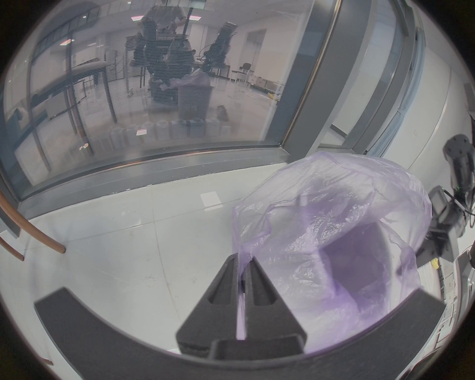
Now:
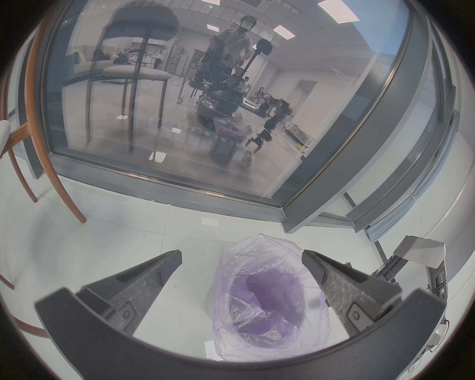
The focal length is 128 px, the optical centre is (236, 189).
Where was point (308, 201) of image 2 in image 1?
[307, 124]
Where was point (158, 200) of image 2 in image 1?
[134, 184]
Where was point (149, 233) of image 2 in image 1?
[136, 227]
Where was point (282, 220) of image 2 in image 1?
[286, 159]
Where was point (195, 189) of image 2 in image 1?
[174, 156]
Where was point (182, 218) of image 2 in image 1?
[170, 194]
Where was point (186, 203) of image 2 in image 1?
[168, 174]
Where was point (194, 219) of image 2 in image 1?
[186, 189]
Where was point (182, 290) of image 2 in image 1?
[205, 282]
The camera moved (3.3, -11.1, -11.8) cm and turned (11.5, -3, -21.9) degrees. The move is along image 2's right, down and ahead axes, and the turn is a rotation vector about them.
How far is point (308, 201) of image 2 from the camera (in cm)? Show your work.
Same point in image 1: (307, 124)
Lens distortion: too large to triangulate
Depth by eye ≈ 62.1 cm
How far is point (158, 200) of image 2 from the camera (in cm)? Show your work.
Same point in image 1: (134, 184)
Lens distortion: too large to triangulate
Depth by eye ≈ 50.0 cm
